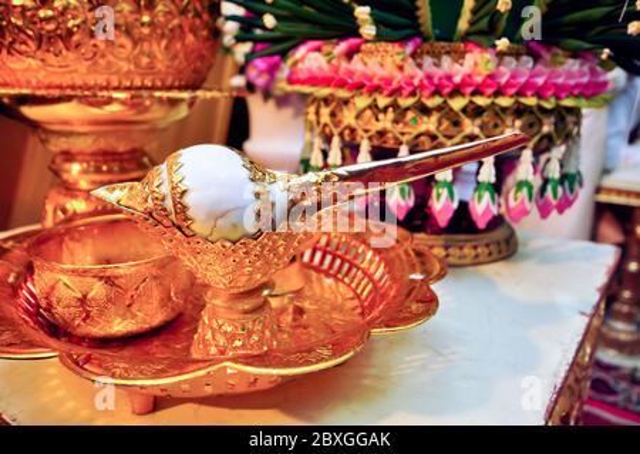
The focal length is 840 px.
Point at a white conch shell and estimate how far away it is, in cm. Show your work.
Location: (251, 188)
Endpoints: (93, 192), (528, 141)
Apparent size = √((528 − 93)² + (192 − 141)²) = 438 px
Real size ≈ 26.9 cm
Distance from the camera = focal length × real size / apparent size = 840 × 26.9 / 438 = 51.6 cm
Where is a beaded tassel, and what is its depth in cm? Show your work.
Location: (401, 192)
Endpoints: (398, 219), (404, 144)
Apparent size = √((404 − 398)² + (219 − 144)²) = 75 px
Real size ≈ 6.7 cm
Distance from the camera = focal length × real size / apparent size = 840 × 6.7 / 75 = 75.0 cm
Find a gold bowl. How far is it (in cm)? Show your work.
Location: (105, 278)
Endpoints: (32, 259), (187, 296)
Apparent size = √((187 − 32)² + (296 − 259)²) = 159 px
Real size ≈ 10.8 cm
Distance from the camera = focal length × real size / apparent size = 840 × 10.8 / 159 = 57.1 cm
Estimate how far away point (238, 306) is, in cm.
55.2
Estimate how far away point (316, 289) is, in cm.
68.4
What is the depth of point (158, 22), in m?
0.728
